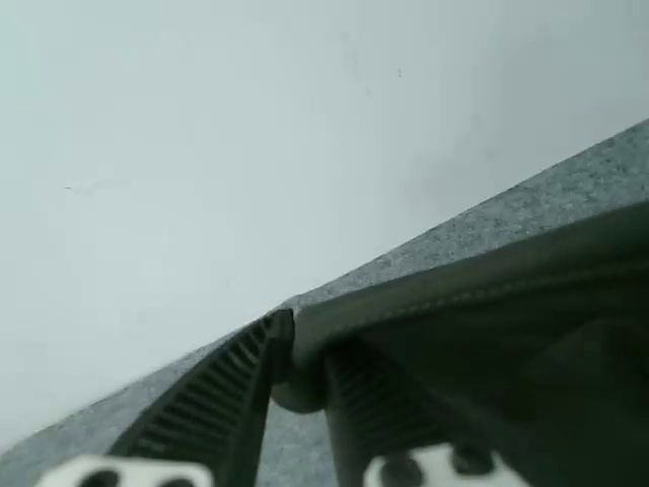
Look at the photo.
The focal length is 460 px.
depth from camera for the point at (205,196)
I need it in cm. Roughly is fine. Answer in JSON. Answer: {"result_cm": 34}
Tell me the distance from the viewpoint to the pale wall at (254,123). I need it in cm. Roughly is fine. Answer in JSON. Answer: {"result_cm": 31}
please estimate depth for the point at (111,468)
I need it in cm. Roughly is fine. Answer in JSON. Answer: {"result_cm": 7}
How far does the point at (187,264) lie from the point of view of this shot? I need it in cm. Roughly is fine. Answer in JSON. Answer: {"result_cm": 38}
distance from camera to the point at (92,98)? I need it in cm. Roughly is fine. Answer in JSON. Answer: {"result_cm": 29}
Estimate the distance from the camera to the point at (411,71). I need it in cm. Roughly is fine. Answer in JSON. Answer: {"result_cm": 30}
